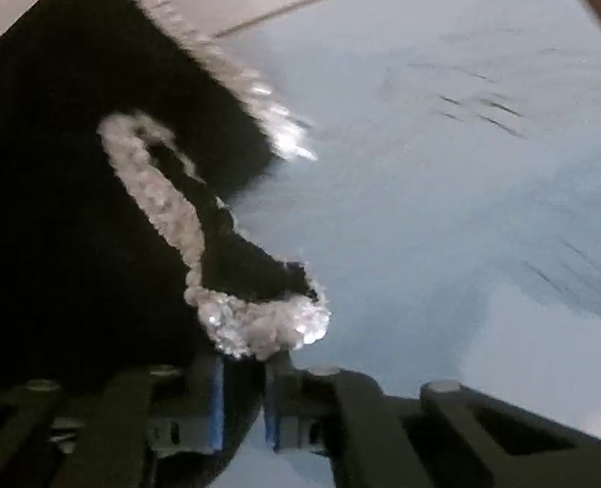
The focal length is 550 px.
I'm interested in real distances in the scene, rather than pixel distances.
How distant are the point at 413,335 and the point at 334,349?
3.0cm

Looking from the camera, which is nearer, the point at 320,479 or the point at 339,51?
the point at 320,479

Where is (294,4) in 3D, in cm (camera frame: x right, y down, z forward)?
(-0.1, -11.7, 25.7)

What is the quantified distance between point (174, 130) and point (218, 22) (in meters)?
0.07

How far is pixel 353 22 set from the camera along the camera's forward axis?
0.25 meters

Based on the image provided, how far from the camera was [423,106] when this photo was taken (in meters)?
0.23

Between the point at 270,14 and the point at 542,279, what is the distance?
17.2 cm

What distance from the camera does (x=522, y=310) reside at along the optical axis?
0.21 meters

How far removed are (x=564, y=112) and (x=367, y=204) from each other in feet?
0.34

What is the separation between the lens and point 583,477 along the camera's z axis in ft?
0.21

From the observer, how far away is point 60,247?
22.5 centimetres

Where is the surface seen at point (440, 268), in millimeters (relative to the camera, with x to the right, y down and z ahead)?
(54, 10, 214)

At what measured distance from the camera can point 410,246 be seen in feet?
0.71

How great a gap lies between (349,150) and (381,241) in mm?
41

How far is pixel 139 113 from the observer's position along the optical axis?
23.7cm

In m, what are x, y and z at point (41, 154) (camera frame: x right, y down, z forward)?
(-0.119, -0.041, 0.237)

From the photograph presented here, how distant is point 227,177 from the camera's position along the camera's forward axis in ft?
0.75

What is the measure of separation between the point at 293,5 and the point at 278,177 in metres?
0.09

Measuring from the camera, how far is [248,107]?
0.23 metres
